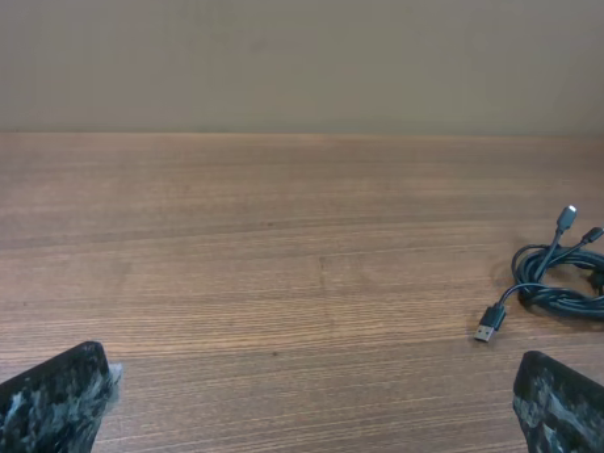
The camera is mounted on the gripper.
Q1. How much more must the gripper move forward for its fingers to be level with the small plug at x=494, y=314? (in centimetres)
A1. 19.1 centimetres

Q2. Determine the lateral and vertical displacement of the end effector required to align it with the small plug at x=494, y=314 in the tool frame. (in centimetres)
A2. Right 13.6 centimetres, down 13.9 centimetres

